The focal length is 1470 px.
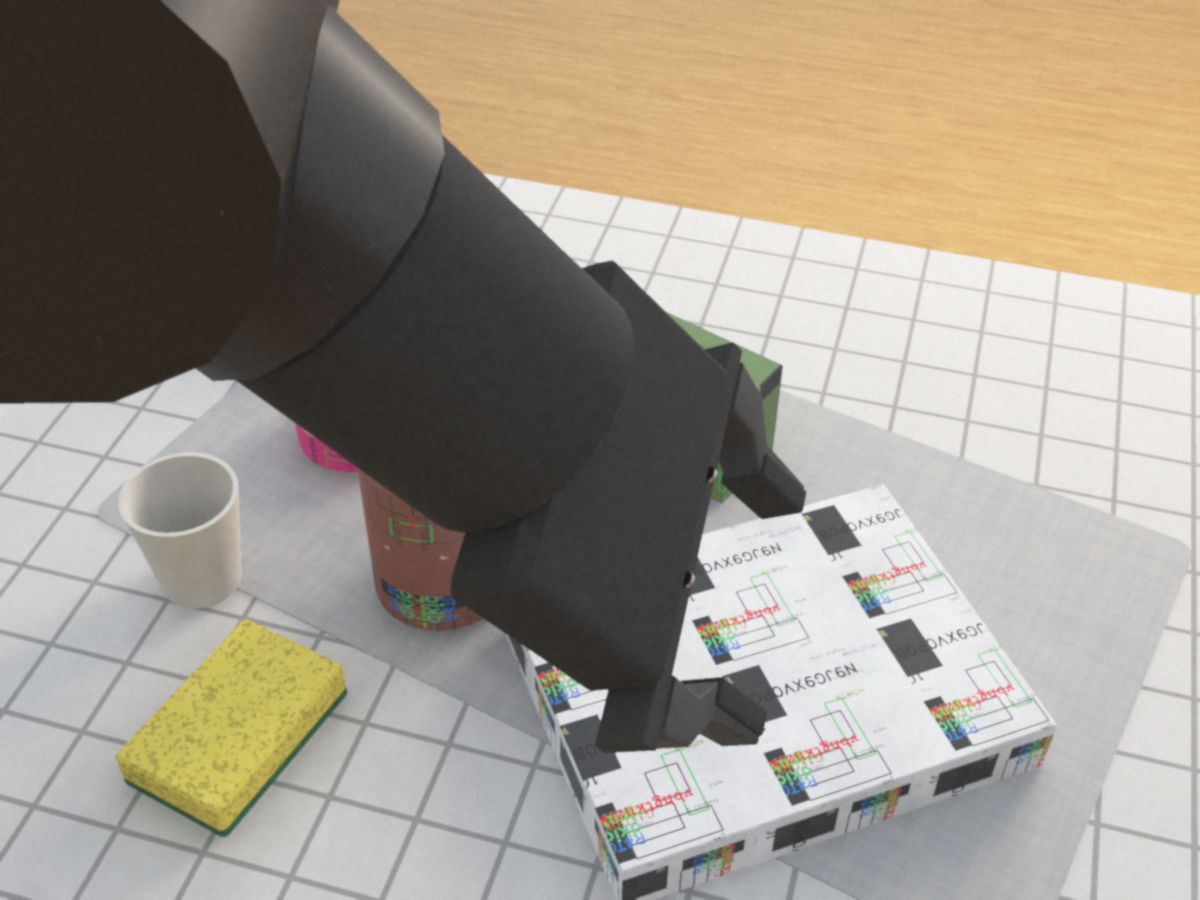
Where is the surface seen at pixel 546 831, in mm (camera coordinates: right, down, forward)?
(-29, 209, 808)

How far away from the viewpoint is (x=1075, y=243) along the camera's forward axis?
2.328 m

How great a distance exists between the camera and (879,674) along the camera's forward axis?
2.740ft

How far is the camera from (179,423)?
40.99 inches

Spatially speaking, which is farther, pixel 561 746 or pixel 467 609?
pixel 467 609

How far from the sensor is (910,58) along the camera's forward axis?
2742 millimetres

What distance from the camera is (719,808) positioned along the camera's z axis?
772mm

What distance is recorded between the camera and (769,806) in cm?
77.3

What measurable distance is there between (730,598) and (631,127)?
1.811 meters

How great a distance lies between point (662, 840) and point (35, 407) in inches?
22.62

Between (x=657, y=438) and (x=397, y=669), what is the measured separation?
1.720ft

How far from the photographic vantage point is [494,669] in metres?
0.886

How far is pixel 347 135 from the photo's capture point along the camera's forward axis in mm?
294

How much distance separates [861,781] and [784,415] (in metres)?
0.333

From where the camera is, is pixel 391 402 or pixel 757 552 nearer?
pixel 391 402

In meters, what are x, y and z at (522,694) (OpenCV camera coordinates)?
(-0.046, 0.145, 0.873)

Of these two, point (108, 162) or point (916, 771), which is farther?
point (916, 771)
